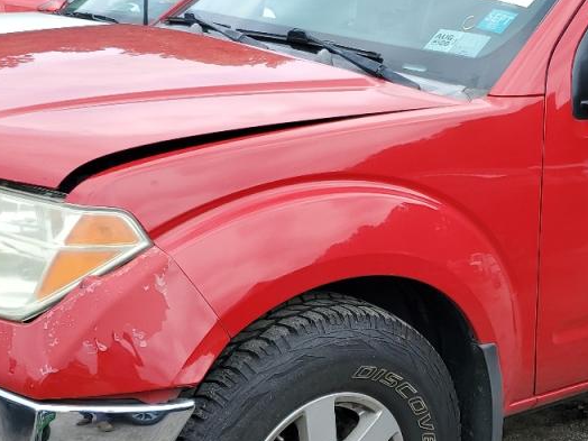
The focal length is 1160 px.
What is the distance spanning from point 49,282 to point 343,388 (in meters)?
0.66

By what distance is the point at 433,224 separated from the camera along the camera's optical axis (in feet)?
8.73

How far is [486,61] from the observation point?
2.94m

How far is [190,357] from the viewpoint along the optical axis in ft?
7.44

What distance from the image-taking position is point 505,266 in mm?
2844

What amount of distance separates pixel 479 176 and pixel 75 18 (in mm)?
4685

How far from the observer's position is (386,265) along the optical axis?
2563 mm

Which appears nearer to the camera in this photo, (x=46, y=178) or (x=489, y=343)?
(x=46, y=178)

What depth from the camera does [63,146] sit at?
2305 millimetres

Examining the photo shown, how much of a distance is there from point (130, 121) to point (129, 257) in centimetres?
31

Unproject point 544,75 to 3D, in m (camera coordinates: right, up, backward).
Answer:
(0.63, 0.36, -2.88)

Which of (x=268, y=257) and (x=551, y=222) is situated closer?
(x=268, y=257)

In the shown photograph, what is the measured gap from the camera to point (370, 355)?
2516 mm

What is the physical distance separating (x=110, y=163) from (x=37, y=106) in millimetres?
285

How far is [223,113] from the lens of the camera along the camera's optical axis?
248 cm

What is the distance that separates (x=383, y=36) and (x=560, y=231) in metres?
0.74

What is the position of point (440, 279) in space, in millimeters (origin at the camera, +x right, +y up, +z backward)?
(340, -138, -2678)

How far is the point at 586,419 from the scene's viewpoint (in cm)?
418

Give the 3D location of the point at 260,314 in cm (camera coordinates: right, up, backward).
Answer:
(-7, -19, -238)

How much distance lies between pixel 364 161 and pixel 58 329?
2.50 feet
